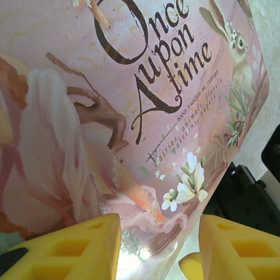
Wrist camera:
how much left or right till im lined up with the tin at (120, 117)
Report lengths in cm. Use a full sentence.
Centering the tool tip on the tin at (120, 117) calls for a sideways translation of 1.6 centimetres to the left.
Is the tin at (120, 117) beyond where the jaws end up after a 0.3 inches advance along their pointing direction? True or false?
true
